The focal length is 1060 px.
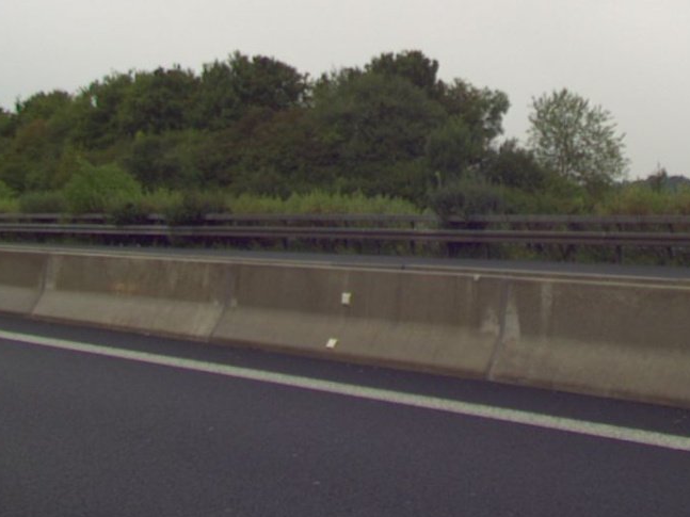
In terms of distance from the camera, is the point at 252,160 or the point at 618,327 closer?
the point at 618,327

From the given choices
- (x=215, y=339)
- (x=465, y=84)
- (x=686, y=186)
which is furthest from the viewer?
(x=465, y=84)

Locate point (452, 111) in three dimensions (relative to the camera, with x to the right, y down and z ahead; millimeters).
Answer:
(7561, -9946, 72929)

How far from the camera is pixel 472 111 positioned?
2867 inches

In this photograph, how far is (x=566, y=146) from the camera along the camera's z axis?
244ft

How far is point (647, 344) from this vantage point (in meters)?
7.57

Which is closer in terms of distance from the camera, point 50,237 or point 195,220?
point 195,220

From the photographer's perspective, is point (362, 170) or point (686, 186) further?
point (362, 170)

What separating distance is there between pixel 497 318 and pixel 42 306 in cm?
676

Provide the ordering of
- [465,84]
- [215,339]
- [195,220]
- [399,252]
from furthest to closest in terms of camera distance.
[465,84] → [195,220] → [399,252] → [215,339]

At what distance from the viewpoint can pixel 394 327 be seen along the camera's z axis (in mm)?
9296

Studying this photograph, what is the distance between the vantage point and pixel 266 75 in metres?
77.6

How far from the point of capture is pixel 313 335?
391 inches

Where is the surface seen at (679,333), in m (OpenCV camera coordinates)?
(2.37, 0.51, 7.43)

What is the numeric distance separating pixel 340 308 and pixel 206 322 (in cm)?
185

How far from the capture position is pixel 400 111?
222 feet

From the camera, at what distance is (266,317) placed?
10.5 m

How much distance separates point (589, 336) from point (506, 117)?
65080mm

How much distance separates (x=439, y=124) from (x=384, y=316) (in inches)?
2401

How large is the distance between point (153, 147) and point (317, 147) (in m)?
12.0

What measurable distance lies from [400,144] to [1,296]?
177 feet

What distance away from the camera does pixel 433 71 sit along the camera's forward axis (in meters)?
73.8

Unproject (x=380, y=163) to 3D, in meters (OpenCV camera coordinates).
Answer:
(2.26, -5.76, 65.97)
